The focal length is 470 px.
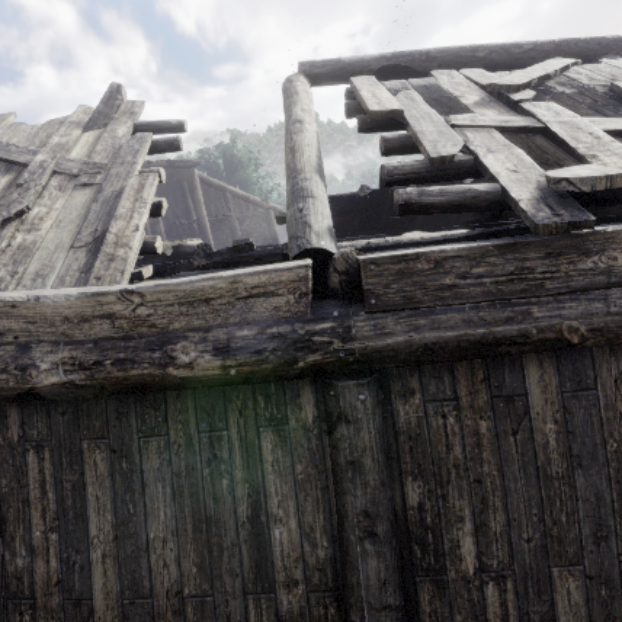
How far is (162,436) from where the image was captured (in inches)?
143

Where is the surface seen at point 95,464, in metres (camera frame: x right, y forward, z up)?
(-1.72, 3.64, -1.20)

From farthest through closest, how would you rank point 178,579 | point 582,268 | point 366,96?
point 366,96 → point 178,579 → point 582,268

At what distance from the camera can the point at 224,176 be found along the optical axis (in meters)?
46.5

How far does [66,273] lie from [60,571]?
269 cm

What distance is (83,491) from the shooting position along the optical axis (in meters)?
3.66

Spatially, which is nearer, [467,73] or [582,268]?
[582,268]

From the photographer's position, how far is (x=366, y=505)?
353cm

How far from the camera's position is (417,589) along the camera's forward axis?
12.2ft

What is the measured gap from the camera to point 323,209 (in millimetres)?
4380

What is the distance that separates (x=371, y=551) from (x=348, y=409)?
1005mm

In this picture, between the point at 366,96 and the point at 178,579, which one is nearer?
the point at 178,579

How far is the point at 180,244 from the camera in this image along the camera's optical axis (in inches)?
389

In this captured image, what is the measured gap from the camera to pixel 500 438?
11.9ft

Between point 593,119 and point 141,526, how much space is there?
18.3ft

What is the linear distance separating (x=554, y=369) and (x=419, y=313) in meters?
1.02

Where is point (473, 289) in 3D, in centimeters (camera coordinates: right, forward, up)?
(114, 349, 17)

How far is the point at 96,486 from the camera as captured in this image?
12.0 feet

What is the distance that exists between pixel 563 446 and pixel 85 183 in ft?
19.1

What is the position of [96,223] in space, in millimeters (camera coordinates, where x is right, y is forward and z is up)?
(-2535, 5168, 1045)

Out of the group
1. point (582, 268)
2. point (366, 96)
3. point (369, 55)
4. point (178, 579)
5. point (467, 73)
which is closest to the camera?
point (582, 268)

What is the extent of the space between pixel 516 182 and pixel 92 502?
4241 millimetres
